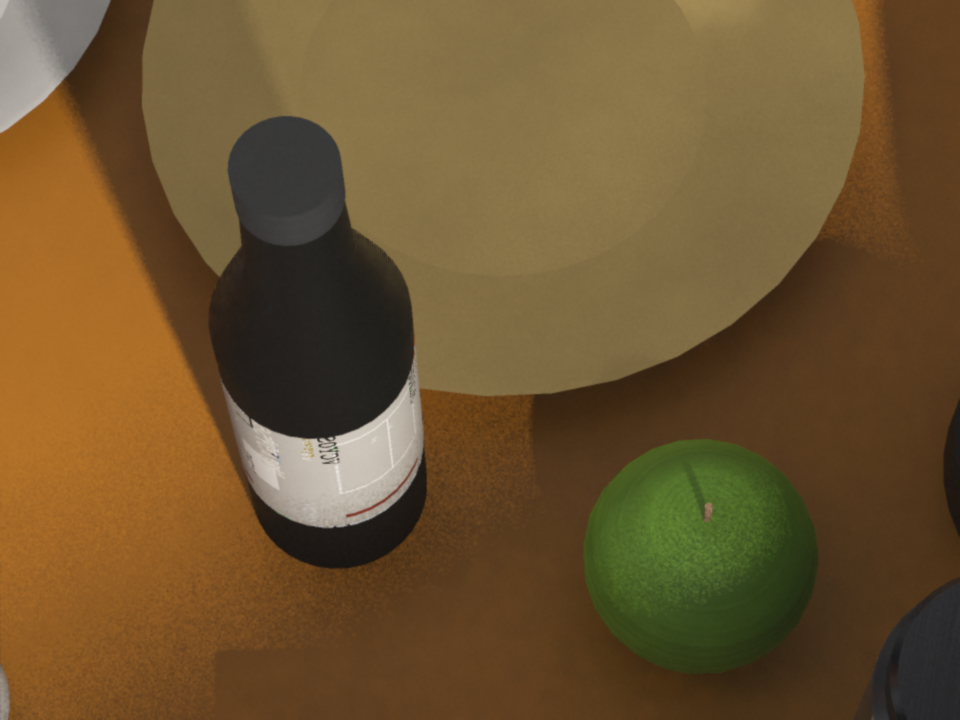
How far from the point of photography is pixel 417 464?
878 millimetres

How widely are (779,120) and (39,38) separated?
0.882 feet

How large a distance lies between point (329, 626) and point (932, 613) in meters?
0.225

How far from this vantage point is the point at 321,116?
97.6 cm

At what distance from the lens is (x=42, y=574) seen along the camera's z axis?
91.1cm

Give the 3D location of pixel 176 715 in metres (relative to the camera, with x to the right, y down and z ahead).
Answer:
(-0.100, 0.117, 0.891)

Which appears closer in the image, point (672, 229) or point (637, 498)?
point (637, 498)

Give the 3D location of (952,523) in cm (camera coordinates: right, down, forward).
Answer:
(15.9, 5.5, 91.4)

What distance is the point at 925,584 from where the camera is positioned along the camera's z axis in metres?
0.905

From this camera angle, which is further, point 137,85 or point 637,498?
point 137,85

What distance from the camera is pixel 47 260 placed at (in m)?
0.959

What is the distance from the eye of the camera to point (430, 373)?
915 mm

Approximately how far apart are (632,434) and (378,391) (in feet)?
0.524

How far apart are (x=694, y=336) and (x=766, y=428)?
42 mm

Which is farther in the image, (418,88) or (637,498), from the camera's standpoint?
(418,88)

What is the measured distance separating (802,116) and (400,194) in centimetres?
14.5

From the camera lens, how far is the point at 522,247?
0.954m

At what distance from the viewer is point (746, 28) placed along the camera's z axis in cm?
98.2

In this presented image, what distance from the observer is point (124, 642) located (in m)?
0.901

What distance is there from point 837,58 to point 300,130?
0.306 metres

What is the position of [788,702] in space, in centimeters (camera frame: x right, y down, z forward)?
(10.1, 11.2, 88.9)
